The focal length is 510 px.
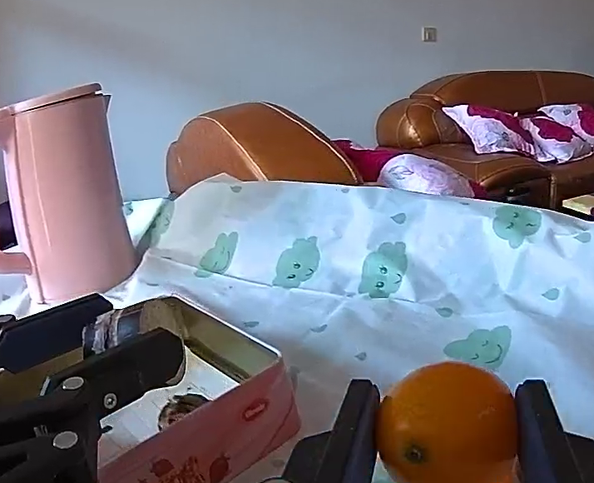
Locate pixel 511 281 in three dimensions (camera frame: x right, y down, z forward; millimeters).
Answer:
(174, 32, 390)

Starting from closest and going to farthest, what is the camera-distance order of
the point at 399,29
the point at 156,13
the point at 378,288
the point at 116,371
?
the point at 116,371
the point at 378,288
the point at 156,13
the point at 399,29

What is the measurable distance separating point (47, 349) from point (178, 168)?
1.881 m

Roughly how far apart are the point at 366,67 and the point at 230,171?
5.116ft

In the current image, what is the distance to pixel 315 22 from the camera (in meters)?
2.584

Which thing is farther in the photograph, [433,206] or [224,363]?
[433,206]

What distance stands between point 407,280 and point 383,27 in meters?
2.645

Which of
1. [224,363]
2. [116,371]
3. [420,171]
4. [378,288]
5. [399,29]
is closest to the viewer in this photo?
[116,371]

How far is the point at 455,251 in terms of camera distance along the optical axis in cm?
42.5

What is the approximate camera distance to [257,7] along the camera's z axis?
2457 mm

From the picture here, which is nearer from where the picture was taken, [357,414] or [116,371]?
[357,414]

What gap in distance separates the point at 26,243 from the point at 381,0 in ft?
8.766

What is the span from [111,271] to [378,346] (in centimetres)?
32.7

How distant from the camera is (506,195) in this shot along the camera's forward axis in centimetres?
209.1

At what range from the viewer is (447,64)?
9.588ft

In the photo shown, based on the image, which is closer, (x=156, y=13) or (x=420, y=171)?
(x=420, y=171)

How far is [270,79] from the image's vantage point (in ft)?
8.487

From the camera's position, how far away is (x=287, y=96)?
2.647m

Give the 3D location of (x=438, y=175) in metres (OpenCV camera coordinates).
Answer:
(0.426, -0.204, 1.503)

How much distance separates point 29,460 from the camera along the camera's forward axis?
0.337ft

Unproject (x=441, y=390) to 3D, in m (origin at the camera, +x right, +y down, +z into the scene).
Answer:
(0.030, 0.032, 0.104)

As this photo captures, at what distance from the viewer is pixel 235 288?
0.489 meters

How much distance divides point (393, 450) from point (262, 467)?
180 mm
